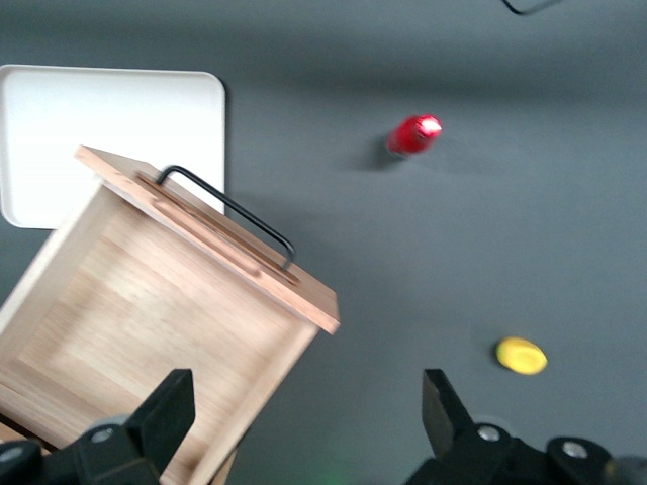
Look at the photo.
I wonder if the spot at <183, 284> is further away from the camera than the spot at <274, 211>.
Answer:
Nope
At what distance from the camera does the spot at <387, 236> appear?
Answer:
26.9 in
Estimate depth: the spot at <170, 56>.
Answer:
25.1 in
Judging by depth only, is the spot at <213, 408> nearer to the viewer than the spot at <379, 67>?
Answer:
Yep
